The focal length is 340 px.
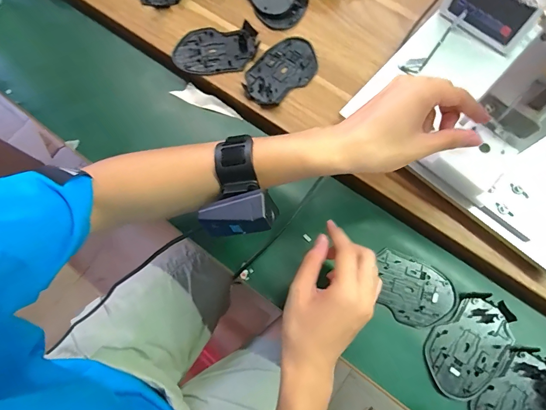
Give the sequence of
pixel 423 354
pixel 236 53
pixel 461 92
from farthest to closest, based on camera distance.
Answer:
pixel 236 53 > pixel 423 354 > pixel 461 92

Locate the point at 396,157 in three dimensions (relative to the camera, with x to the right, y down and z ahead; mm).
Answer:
(108, -41, 297)

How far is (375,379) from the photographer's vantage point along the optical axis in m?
0.38

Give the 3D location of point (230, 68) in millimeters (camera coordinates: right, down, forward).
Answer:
(-58, -184, 463)

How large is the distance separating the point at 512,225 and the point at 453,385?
0.19 meters

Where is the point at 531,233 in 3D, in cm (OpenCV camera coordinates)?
(27.8, 3.1, 36.0)

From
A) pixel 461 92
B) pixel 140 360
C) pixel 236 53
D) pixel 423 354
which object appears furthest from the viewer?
pixel 140 360

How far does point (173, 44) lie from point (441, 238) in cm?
43.5

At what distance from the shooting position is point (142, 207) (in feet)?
1.09

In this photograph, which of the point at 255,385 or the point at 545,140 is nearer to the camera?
the point at 545,140

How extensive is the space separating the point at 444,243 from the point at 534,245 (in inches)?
3.49

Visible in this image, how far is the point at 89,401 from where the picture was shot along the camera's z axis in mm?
397

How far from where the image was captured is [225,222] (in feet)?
0.99

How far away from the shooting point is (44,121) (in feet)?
1.60

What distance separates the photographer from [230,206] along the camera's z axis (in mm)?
303

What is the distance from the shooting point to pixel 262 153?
1.000 ft

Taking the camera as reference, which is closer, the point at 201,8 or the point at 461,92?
the point at 461,92

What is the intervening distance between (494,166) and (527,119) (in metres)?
0.08

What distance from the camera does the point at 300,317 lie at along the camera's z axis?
0.32 meters

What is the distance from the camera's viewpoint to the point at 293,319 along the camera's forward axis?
0.33 m

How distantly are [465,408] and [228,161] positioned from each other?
0.36 metres

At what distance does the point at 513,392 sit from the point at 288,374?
0.26 meters
